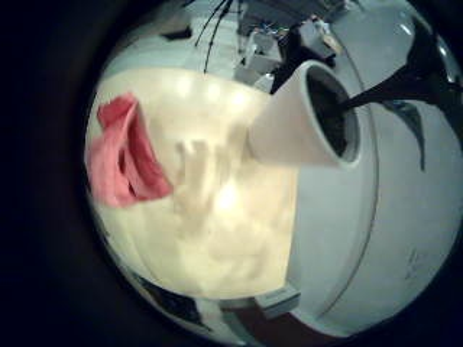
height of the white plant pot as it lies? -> 8.3 inches
